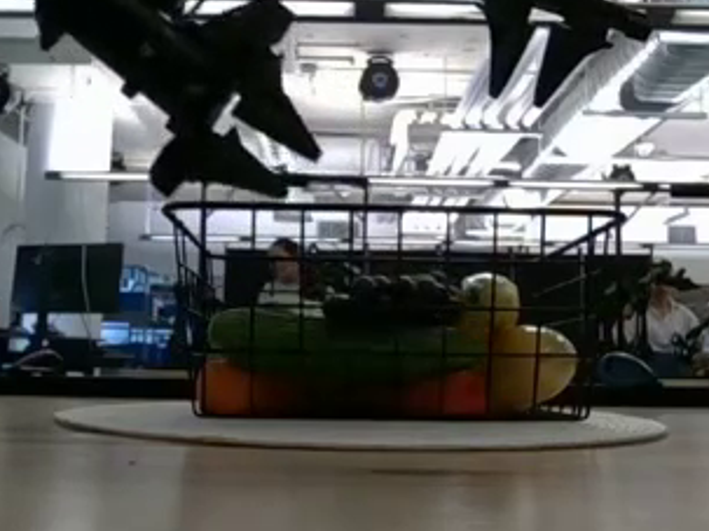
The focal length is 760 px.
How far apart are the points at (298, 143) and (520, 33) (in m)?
0.205
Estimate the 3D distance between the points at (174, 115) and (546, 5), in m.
0.318
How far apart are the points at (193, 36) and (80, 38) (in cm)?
8.1
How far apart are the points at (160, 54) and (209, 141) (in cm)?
8.5
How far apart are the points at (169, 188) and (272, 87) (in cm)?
13.1
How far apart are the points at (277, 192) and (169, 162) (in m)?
0.089
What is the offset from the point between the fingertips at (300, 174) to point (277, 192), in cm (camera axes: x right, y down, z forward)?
-1.9, 1.3, 1.4
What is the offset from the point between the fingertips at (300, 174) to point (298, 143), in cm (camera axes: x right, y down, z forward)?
0.0, -1.7, -3.3
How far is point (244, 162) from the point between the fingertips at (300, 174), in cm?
5.0
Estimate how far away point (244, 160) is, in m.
0.615
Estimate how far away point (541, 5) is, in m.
0.628
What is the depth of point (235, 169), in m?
0.606
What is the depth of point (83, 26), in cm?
54.7
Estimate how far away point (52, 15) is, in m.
0.536
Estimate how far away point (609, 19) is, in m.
0.655
